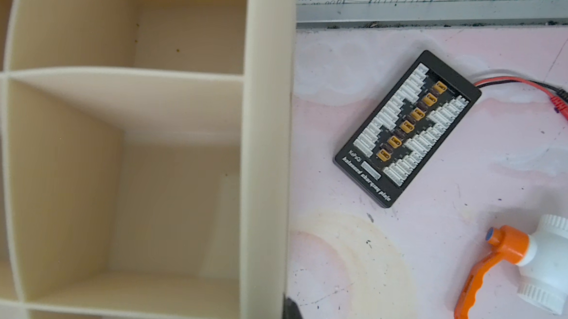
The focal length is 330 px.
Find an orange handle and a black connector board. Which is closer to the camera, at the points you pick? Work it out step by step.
Orange handle: pixel (508, 241), depth ≈ 28.8 cm
Black connector board: pixel (384, 153), depth ≈ 31.9 cm
Compare the depths: 28.8 < 31.9
Closer to the camera: orange handle
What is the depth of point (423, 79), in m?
0.33
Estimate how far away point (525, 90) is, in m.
0.33
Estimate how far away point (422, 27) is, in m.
0.36
